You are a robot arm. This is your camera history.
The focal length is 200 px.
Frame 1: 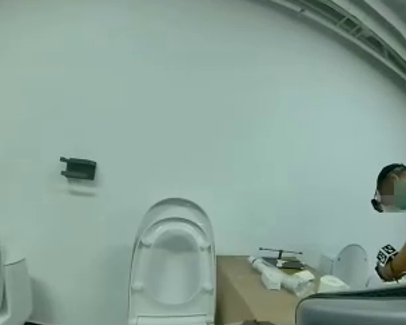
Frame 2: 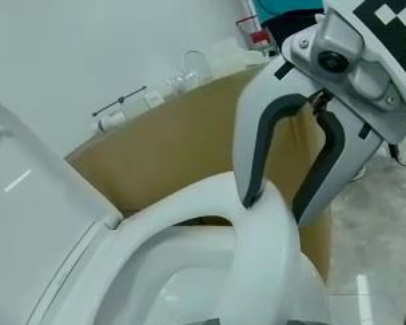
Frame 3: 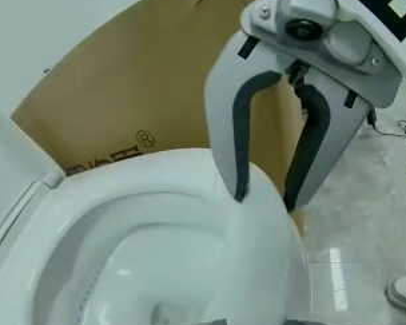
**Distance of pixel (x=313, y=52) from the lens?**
approx. 98 mm

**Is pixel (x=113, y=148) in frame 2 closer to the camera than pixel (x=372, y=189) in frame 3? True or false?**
true

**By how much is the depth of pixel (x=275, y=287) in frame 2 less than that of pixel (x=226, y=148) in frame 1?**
1150 mm

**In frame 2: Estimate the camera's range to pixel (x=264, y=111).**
approx. 135 mm

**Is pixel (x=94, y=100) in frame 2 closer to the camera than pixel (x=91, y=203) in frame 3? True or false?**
false

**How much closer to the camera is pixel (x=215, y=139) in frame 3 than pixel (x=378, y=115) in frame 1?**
1367 mm

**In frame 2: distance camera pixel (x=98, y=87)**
approx. 924 mm

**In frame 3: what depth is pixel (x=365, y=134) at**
approx. 897 mm

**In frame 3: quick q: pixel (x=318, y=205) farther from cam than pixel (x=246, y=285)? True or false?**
true

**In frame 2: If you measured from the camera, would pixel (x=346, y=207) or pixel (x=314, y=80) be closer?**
pixel (x=314, y=80)

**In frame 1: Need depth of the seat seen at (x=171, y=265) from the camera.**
approx. 843 mm

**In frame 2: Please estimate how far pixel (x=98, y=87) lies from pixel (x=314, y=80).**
approx. 1011 mm

